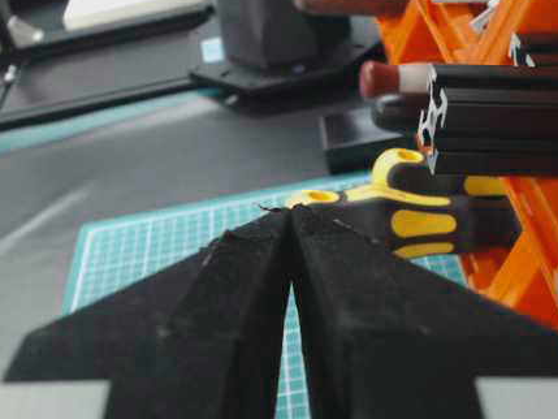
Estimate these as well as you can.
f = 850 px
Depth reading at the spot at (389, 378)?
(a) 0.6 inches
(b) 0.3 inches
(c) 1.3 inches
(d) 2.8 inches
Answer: (d) 2.8 inches
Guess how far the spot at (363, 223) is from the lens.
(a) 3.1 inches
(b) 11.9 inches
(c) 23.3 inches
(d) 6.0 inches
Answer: (b) 11.9 inches
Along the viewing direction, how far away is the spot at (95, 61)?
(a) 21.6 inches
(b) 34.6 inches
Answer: (b) 34.6 inches
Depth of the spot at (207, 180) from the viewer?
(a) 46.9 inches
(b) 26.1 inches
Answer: (b) 26.1 inches
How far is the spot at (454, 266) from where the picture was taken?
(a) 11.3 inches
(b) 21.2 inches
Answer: (b) 21.2 inches
